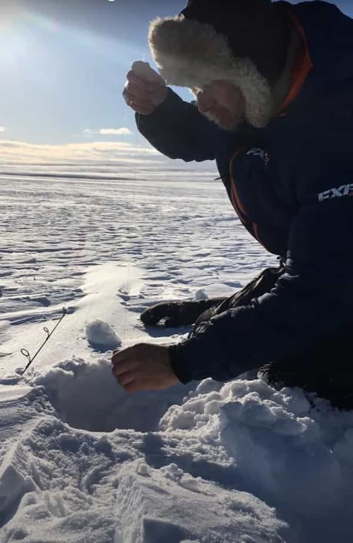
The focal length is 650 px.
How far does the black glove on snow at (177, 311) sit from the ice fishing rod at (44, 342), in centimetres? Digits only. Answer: 47.7
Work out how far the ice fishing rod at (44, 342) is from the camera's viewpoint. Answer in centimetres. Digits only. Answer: 188.9
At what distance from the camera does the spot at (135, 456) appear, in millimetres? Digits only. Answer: 1313
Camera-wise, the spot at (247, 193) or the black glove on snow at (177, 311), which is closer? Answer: spot at (247, 193)
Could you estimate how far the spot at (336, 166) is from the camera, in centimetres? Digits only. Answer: 132.3
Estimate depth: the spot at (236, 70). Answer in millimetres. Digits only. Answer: 1350
